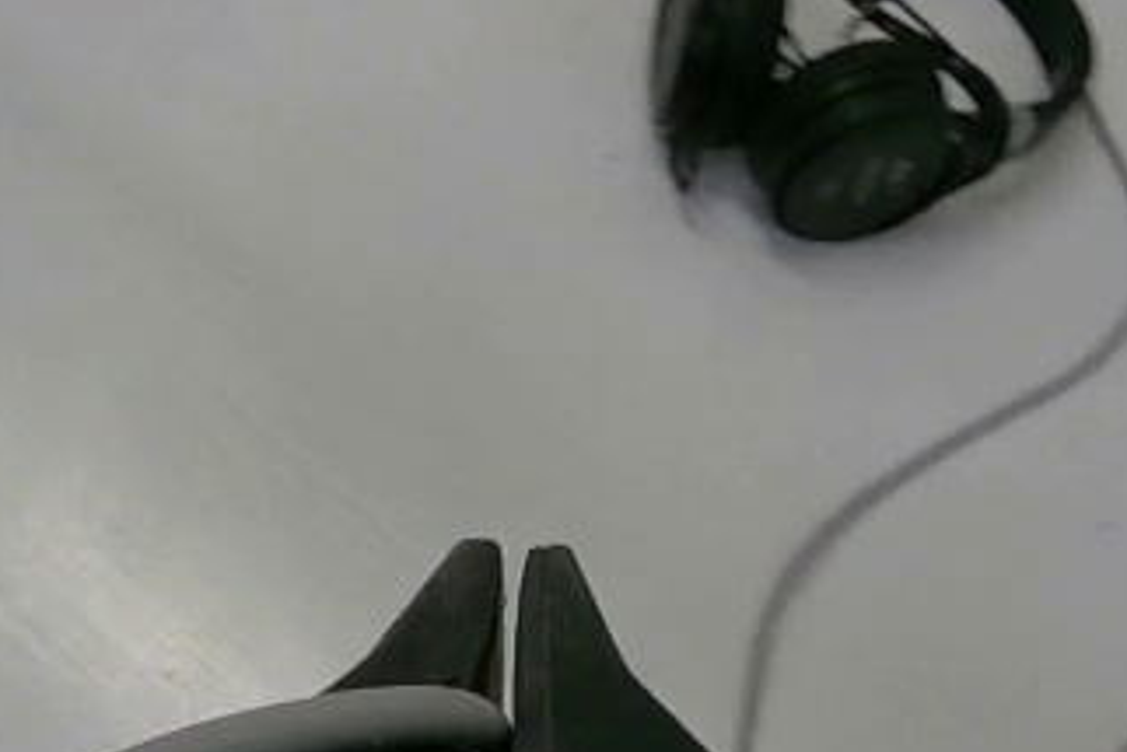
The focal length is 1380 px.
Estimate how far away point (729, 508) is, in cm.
42.7
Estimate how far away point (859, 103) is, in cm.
42.3
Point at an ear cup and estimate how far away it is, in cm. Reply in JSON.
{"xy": [859, 145], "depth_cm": 42.5}
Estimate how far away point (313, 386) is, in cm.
43.1
